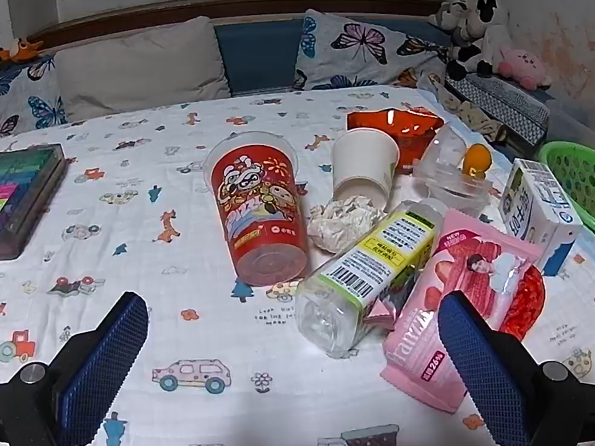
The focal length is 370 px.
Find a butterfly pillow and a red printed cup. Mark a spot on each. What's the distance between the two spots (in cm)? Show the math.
Butterfly pillow: at (343, 51), depth: about 126.8 cm
Red printed cup: at (248, 169), depth: about 30.9 cm
Offset across the image: about 53.4 cm
Depth offset = 126.8 - 30.9 = 95.9 cm
Distance = sqrt(offset across the image^2 + depth offset^2) = sqrt(53.4^2 + 95.9^2) = 109.8 cm
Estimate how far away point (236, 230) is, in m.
0.281
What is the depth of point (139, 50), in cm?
112.7
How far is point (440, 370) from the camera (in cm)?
19.9
